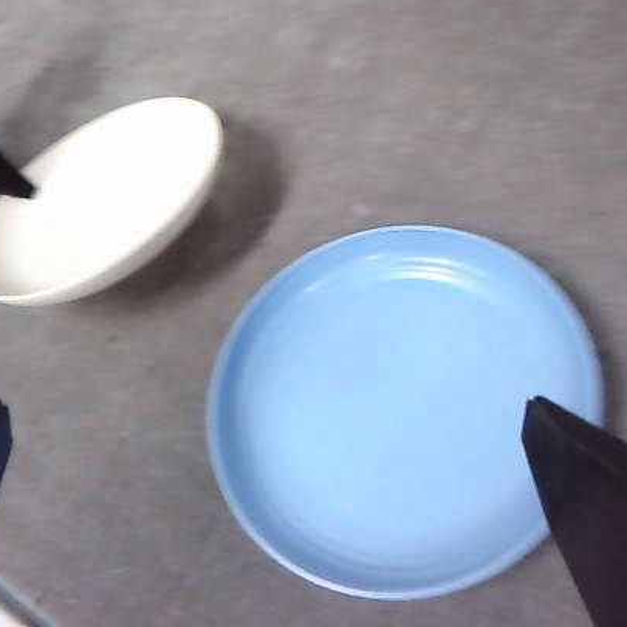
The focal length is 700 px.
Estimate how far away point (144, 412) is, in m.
0.43
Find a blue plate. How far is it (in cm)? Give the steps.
Location: (411, 412)
Opposite edges: (315, 582), (485, 237)
Apparent span = √((485 − 315)² + (582 − 237)²) = 385 px
Actual span ≈ 19.9 cm
Depth = focal length × actual span ÷ apparent span = 700 × 19.9 ÷ 385 = 36.2 cm
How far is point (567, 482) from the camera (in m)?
0.11
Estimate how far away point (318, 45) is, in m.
0.56
